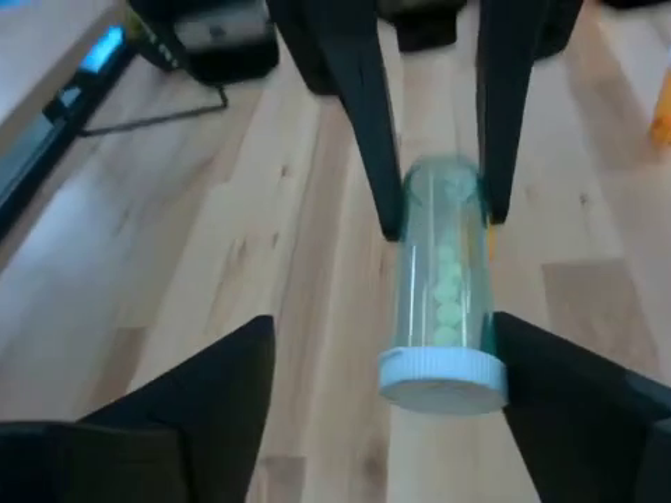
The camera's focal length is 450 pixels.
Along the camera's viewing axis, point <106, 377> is 0.308 m out.
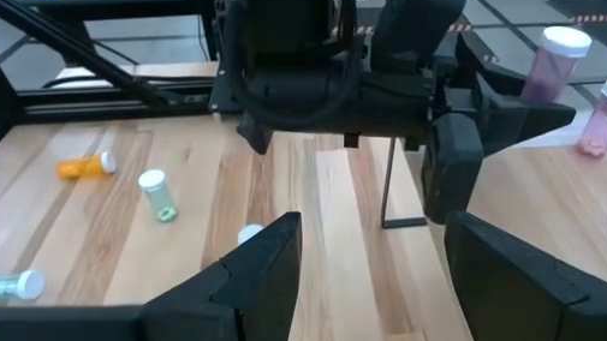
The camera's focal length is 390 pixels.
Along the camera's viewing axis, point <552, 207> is 0.260 m out.
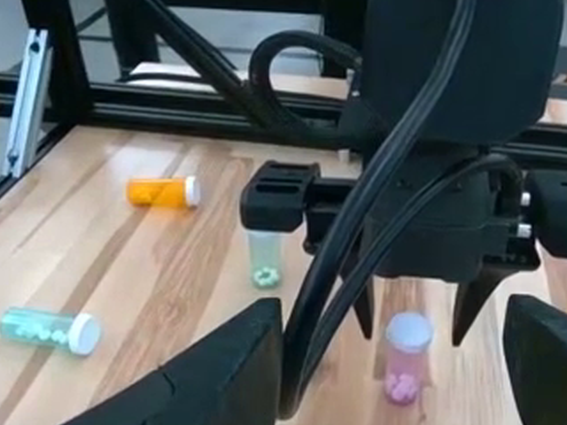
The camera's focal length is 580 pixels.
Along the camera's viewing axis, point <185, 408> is 0.065 m out.
